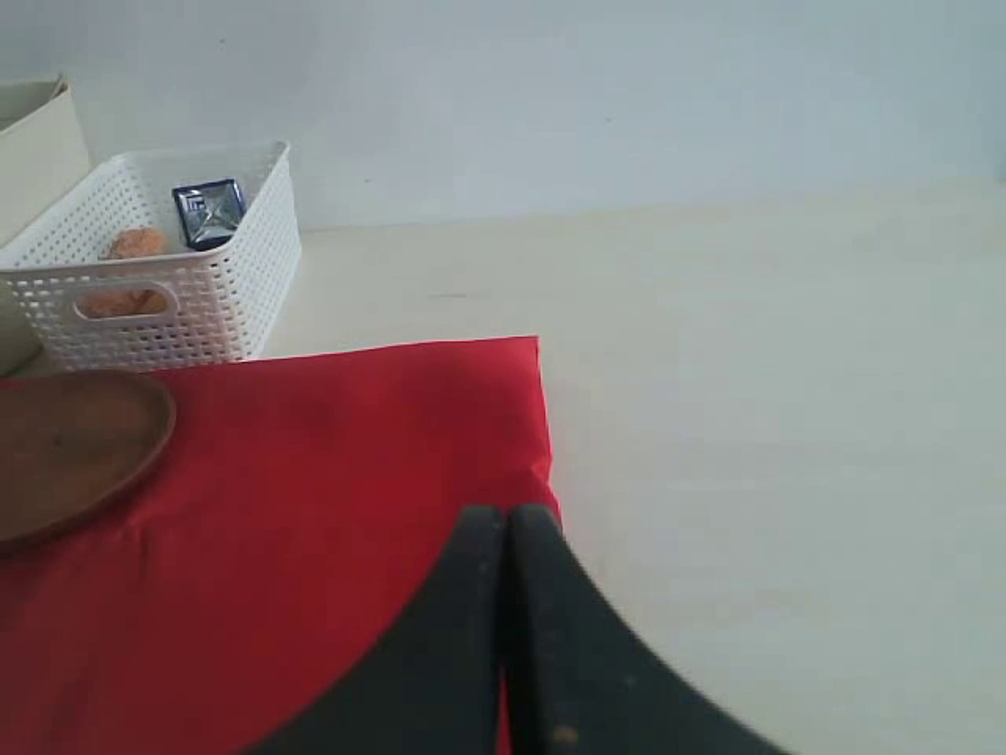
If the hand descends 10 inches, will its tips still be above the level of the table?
no

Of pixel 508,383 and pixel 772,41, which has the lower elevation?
pixel 508,383

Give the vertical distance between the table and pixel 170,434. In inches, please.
about 0.7 inches

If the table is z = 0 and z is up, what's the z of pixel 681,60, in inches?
about 4.7 inches

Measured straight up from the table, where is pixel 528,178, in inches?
about 1.3 inches

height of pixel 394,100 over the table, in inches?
about 4.2 inches

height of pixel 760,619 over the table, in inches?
about 0.0 inches

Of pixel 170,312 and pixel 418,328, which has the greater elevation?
pixel 170,312

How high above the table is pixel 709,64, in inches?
about 4.5 inches

